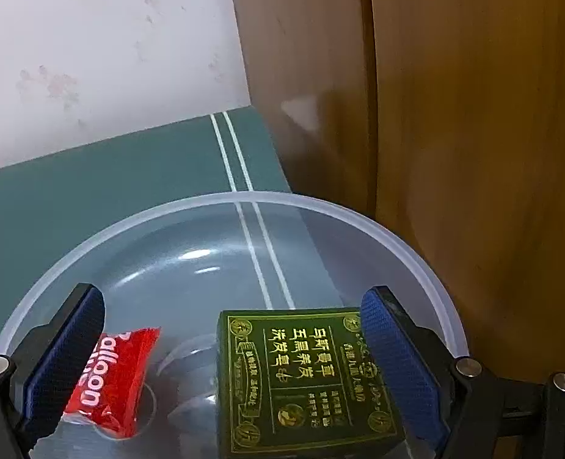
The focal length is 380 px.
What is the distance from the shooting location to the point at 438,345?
0.282 feet

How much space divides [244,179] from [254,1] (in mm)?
224

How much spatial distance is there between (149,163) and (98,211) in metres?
0.060

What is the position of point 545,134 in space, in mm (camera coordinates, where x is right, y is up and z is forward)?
(77, 24, 87)

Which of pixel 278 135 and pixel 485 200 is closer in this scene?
pixel 485 200

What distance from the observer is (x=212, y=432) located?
0.516 ft

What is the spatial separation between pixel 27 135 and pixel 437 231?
631mm

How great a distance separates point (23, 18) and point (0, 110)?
0.166 meters

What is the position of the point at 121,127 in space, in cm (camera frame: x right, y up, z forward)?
(-26.5, 16.6, 56.6)

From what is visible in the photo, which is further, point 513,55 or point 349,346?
point 349,346

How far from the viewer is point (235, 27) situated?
0.521 meters

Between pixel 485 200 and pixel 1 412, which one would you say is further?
pixel 485 200

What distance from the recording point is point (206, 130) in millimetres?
310

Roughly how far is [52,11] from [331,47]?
0.473 m

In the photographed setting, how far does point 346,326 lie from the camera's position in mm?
154

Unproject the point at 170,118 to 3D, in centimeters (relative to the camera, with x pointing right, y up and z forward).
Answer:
(-18.3, 18.2, 58.3)

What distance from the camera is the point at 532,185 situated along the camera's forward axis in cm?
9.9

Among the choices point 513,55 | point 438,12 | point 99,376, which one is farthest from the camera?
point 99,376

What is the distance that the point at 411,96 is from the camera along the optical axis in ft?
0.503

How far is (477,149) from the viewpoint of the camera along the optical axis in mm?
122

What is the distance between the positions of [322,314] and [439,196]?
7.2 centimetres

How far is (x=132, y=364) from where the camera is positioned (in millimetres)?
152

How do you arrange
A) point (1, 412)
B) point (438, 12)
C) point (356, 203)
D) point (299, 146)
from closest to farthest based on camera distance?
point (1, 412) < point (438, 12) < point (356, 203) < point (299, 146)
